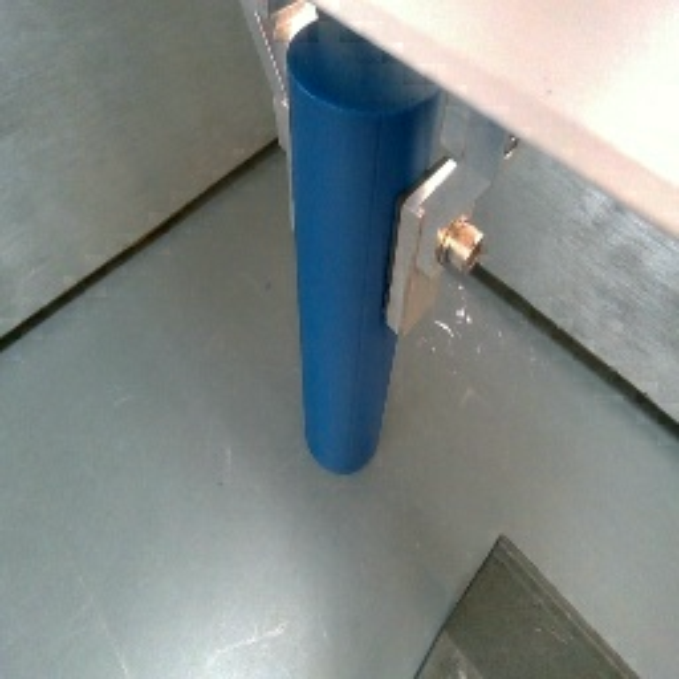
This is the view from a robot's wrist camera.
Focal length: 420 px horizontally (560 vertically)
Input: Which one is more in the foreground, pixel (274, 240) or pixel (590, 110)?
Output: pixel (590, 110)
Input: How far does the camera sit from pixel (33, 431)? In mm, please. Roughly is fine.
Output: 218
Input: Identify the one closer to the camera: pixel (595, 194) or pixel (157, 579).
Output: pixel (157, 579)
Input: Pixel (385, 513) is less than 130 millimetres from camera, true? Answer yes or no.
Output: no
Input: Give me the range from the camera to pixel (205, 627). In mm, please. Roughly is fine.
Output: 179
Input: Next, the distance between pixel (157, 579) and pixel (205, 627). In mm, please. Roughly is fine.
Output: 28
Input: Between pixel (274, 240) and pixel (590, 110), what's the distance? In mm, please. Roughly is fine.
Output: 240
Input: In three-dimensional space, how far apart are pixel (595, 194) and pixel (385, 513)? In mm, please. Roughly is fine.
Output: 180
